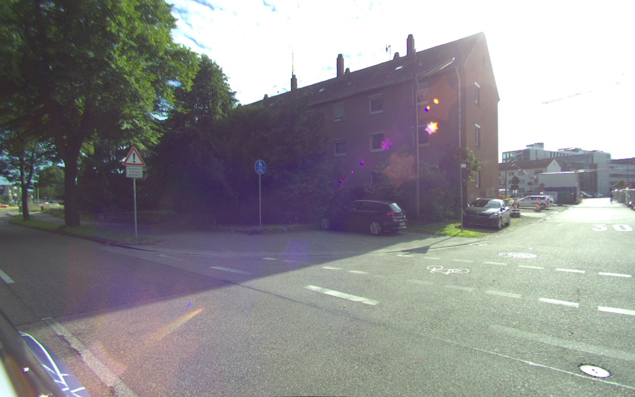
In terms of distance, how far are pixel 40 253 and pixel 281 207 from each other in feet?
33.0

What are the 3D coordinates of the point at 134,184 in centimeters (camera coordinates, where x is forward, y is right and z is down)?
(4453, -2398, -170)

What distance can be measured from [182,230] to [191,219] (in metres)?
0.70

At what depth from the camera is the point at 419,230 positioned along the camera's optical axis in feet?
49.4

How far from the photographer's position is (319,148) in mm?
17215

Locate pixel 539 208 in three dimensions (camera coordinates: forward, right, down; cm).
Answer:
(3429, 2357, 117)

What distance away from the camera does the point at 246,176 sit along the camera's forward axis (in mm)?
16101

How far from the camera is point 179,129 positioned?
28.0 metres

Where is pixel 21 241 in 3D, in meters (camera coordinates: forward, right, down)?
(13.70, -12.07, 1.79)

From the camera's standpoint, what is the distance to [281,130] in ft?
54.5

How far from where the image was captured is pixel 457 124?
2067 centimetres

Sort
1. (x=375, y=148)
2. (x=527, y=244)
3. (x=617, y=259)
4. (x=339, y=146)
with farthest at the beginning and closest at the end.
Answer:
(x=375, y=148)
(x=339, y=146)
(x=527, y=244)
(x=617, y=259)

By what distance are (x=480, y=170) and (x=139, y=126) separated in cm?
1928

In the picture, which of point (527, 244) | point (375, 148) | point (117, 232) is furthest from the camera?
point (375, 148)

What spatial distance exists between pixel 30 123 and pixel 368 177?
69.7 ft

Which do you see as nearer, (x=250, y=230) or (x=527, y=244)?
(x=527, y=244)

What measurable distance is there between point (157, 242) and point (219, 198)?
648cm

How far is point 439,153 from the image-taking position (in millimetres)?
21451

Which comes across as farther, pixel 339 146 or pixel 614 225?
pixel 339 146

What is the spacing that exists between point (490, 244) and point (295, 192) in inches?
335

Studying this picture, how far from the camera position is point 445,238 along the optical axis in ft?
41.9

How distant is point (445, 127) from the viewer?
21.1 m

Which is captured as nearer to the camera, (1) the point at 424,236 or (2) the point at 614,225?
(1) the point at 424,236
